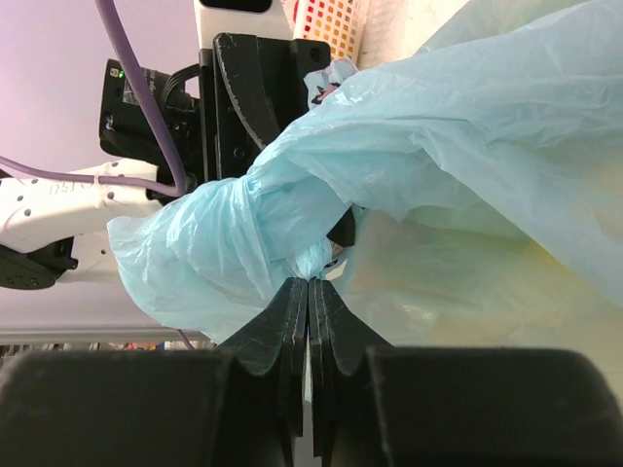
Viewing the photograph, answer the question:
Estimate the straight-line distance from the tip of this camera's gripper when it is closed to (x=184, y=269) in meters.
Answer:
0.05

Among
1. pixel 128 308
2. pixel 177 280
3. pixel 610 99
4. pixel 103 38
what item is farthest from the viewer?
pixel 128 308

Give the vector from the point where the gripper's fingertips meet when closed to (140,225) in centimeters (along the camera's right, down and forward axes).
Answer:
(-7.2, -2.2, 2.0)

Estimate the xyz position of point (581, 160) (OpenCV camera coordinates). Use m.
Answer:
(0.094, -0.025, 0.130)

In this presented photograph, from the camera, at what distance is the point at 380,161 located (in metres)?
0.13

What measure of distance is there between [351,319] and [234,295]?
2.99 inches

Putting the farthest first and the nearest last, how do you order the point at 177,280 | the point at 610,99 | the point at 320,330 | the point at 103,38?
the point at 103,38
the point at 177,280
the point at 610,99
the point at 320,330

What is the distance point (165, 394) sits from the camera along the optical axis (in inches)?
1.19

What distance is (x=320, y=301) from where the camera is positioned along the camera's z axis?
0.11m

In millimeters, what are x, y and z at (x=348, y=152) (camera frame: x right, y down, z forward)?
(13, -27, 128)

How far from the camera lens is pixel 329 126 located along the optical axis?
12.2cm

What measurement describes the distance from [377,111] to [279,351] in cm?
8.1

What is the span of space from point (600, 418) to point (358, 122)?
0.10 metres

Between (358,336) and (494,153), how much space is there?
74 millimetres

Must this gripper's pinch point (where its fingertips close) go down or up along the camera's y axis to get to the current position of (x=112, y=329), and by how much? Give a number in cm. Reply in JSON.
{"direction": "down", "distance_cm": 20.4}

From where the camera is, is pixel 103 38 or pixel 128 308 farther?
pixel 128 308

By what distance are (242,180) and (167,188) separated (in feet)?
0.70

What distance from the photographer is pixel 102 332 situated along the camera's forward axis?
2.816 feet

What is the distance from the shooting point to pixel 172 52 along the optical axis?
764 millimetres

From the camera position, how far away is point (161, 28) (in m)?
0.74

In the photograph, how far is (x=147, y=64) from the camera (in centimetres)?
75.6

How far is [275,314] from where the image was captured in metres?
0.10

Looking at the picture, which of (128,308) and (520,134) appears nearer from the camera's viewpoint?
(520,134)

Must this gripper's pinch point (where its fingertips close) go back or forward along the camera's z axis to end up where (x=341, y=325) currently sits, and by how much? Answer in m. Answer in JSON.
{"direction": "back", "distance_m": 0.057}

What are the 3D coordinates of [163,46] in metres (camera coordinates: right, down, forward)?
(-0.291, -0.370, 0.754)

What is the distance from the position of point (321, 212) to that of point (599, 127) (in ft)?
0.31

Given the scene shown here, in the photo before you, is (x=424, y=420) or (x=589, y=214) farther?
(x=589, y=214)
